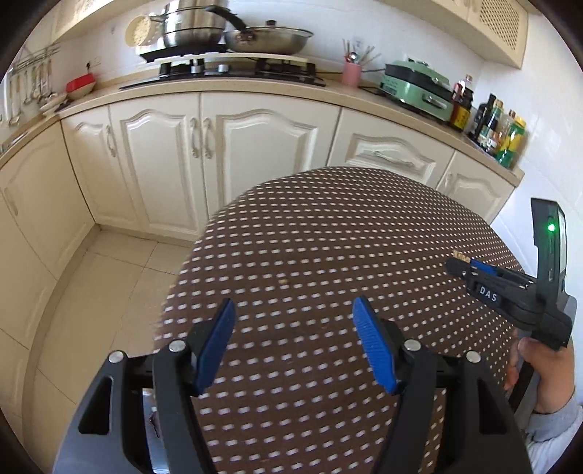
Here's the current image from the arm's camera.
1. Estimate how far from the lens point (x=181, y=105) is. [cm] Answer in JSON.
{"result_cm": 53.2}
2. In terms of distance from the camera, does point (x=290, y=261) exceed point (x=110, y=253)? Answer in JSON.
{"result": false}
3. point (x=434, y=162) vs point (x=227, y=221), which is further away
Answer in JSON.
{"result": "point (x=434, y=162)"}
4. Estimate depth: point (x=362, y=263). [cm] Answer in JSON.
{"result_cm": 21.4}
